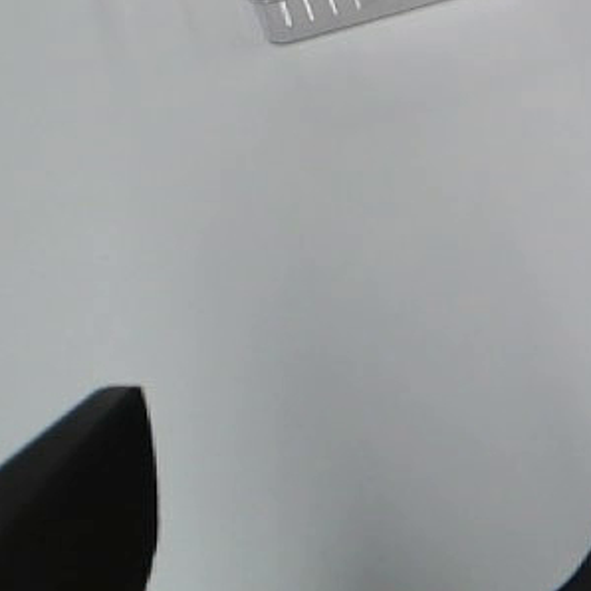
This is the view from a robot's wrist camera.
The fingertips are 26.3 centimeters off the tabletop.
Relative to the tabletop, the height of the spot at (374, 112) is 0.0 centimeters.
